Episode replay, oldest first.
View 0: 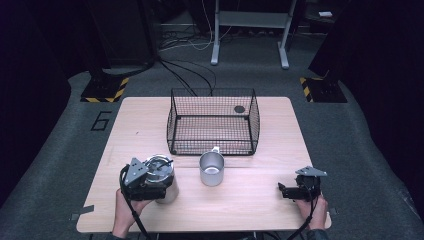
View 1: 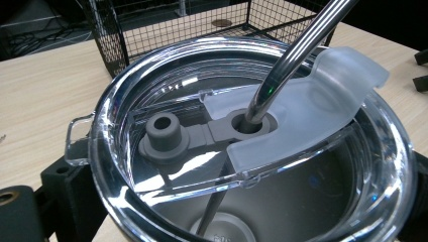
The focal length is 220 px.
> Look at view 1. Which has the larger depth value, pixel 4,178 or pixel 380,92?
pixel 380,92
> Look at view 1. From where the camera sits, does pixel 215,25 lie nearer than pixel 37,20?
yes
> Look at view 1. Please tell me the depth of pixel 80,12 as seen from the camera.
182.1 centimetres
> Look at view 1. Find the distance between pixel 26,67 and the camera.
38.8 centimetres
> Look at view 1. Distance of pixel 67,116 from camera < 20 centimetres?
no
